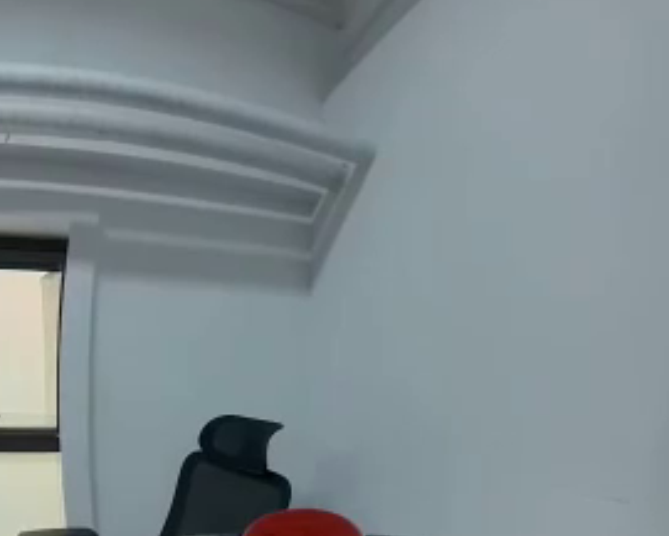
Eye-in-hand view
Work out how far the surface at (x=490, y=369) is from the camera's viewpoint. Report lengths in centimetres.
Close to 83.5 cm.
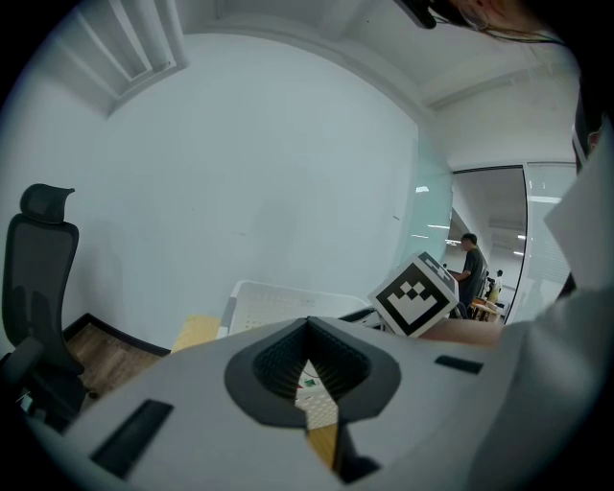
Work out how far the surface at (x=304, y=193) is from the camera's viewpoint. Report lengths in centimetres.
Close to 78.7 cm.
